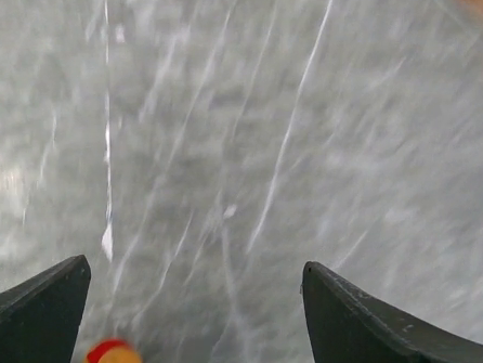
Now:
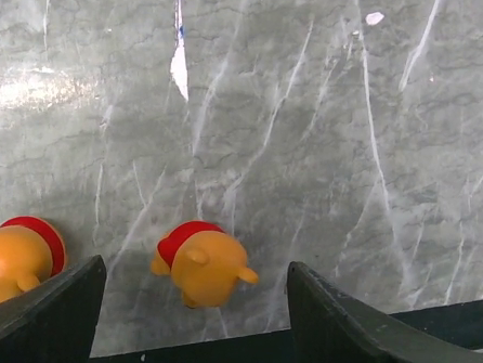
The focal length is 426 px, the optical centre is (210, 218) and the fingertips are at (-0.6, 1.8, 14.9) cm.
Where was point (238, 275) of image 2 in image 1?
out of view
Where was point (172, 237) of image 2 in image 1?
[97, 350]
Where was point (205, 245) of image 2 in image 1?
[117, 355]
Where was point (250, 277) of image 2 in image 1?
out of view
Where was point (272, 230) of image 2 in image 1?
[163, 343]
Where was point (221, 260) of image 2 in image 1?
out of view
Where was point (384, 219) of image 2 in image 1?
[238, 336]
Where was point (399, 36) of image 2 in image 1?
[246, 221]
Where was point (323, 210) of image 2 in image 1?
[197, 330]
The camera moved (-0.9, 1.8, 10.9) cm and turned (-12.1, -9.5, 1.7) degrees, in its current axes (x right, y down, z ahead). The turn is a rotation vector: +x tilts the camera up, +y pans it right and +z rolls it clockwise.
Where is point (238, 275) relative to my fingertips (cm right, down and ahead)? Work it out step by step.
In image 1: out of view, so can't triangulate
Estimated depth ≈ 13.5 cm
Right of the camera = (x − centre x) × depth ÷ focal length = (238 − 210) × 13.5 ÷ 426 = 0.9 cm
Down from the camera = (y − centre y) × depth ÷ focal length = (275 − 218) × 13.5 ÷ 426 = 1.8 cm
Offset = (right, down, depth) − fingertips = (0.9, 1.8, 13.5) − (-0.6, 1.8, 14.9) = (1.5, 0.0, -1.4) cm
Would closing now pinch that exact spot? maybe
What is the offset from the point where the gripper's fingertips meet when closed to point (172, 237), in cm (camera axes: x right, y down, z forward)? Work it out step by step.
In image 1: (97, 350)
Lens distortion: small, but there's too little parallax to triangulate reliably
Estimated depth ≈ 15.5 cm
Right of the camera = (x − centre x) × depth ÷ focal length = (172 − 210) × 15.5 ÷ 426 = -1.4 cm
Down from the camera = (y − centre y) × depth ÷ focal length = (237 − 218) × 15.5 ÷ 426 = 0.7 cm
Offset = (right, down, depth) − fingertips = (-1.4, 0.7, 15.5) − (-0.6, 1.8, 14.9) = (-0.8, -1.1, 0.6) cm
Would closing now pinch that exact spot? maybe
